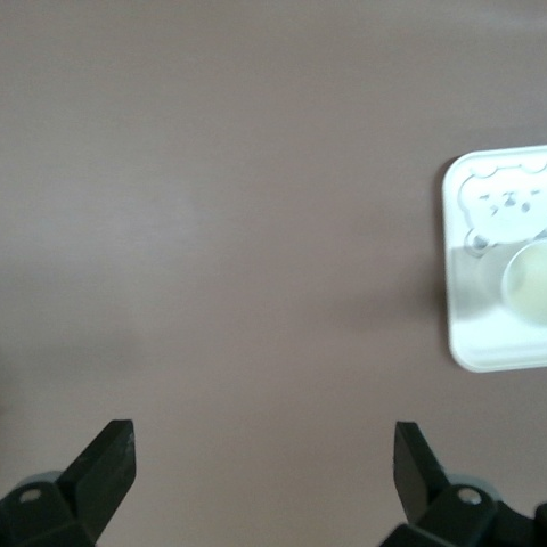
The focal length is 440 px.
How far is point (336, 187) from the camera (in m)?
0.45
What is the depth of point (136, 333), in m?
0.47
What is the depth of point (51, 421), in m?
0.48
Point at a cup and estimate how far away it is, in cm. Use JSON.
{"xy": [540, 278], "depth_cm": 44.8}
